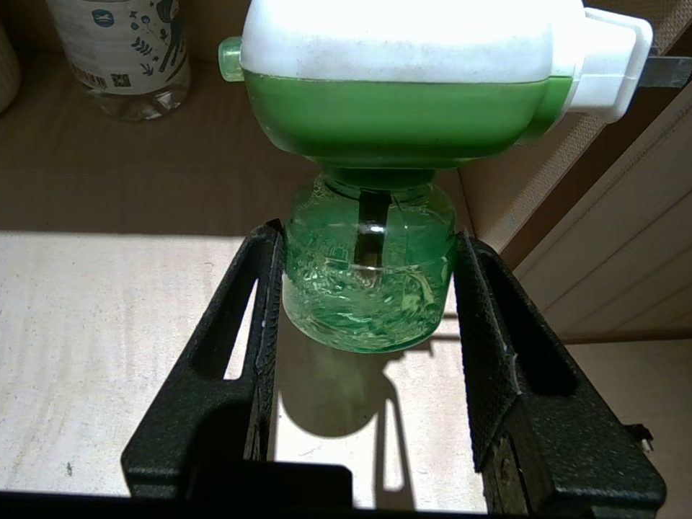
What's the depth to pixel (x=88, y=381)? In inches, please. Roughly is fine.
about 8 in
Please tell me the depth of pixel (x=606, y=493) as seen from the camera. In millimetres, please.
about 68 mm
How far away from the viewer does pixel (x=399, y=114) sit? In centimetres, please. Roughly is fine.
about 9 cm
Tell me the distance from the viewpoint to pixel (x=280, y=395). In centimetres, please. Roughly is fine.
about 22 cm
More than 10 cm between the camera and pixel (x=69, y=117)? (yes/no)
yes
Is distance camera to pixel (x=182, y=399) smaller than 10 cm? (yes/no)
yes
